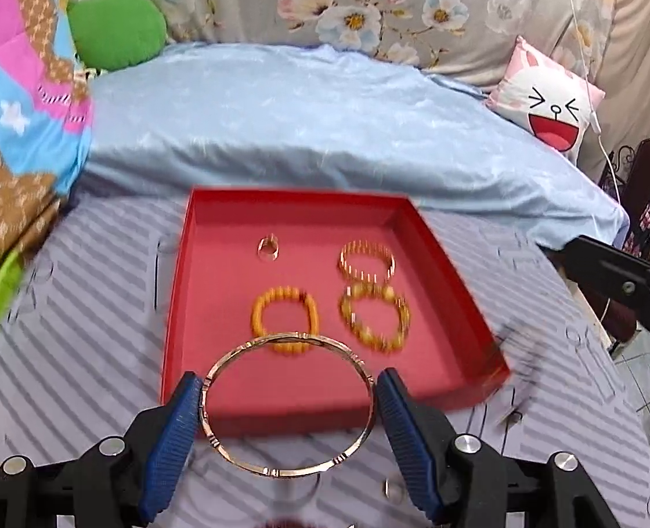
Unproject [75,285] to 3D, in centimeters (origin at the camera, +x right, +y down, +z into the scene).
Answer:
(-23.6, 1.8, 27.8)

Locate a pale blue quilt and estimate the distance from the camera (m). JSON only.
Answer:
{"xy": [315, 125], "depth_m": 0.561}

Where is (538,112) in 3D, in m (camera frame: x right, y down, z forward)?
(0.718, -0.503, 0.956)

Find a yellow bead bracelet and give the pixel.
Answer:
[373, 317]

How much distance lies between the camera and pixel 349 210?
0.40 meters

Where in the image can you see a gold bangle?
[288,405]

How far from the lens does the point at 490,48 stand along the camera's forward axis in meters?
1.04

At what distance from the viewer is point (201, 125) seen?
49.3 cm

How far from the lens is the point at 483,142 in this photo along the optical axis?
71.8 centimetres

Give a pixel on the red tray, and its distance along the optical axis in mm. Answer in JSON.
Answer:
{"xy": [451, 285], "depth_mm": 315}

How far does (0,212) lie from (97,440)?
11.25 inches

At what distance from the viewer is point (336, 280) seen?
0.35m

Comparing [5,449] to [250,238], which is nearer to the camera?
[5,449]

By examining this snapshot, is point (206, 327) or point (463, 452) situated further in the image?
point (206, 327)

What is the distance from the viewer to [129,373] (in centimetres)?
23.0

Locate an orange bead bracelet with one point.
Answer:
(284, 314)

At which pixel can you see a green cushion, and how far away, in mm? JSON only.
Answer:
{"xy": [115, 29], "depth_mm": 716}

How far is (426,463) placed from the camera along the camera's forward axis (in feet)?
0.24

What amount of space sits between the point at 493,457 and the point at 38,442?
0.27 m

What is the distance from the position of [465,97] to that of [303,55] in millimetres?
555

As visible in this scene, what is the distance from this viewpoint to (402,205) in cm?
40.3

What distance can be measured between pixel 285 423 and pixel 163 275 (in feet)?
0.62

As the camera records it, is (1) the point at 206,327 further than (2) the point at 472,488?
Yes
